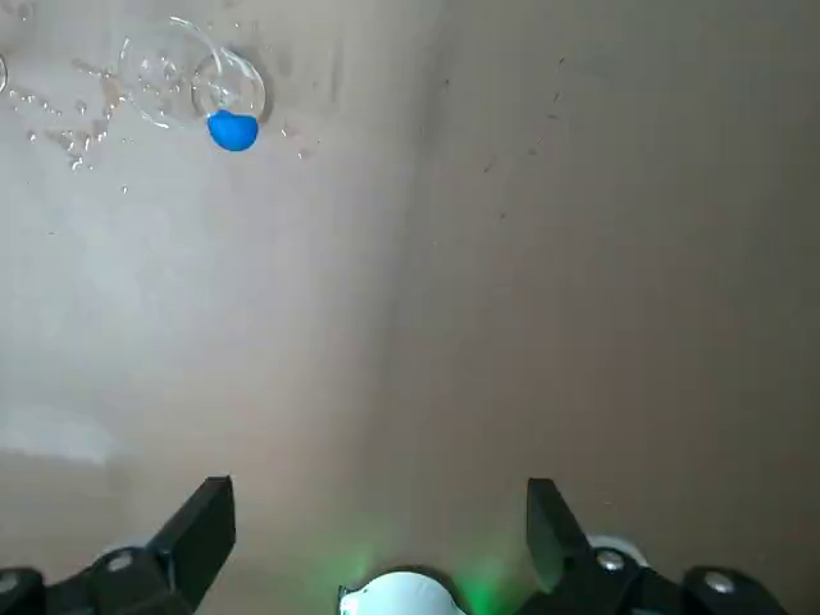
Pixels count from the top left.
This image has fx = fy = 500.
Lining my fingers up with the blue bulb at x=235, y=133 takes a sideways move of 12.2cm left.
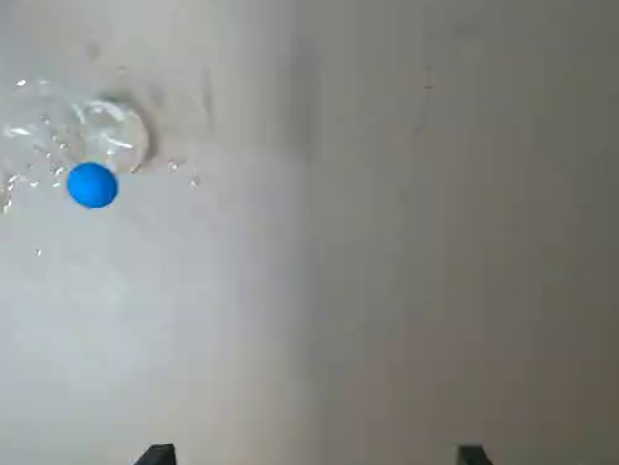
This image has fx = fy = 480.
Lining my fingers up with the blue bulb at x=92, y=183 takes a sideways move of 17.8cm left.
